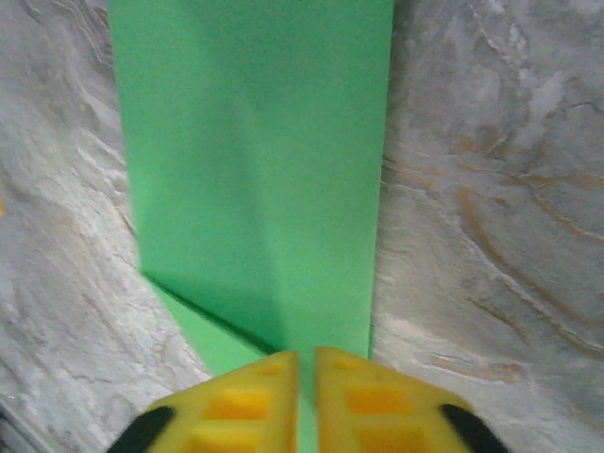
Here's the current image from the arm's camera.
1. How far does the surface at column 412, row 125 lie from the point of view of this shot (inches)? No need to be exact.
4 inches
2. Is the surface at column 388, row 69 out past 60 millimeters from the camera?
yep
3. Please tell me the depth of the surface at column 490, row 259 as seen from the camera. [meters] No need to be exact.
0.09 meters
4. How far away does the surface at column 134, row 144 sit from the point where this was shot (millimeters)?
141 millimeters
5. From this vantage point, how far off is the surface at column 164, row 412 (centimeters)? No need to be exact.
6 centimeters
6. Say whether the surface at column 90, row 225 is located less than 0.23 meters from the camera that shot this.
yep
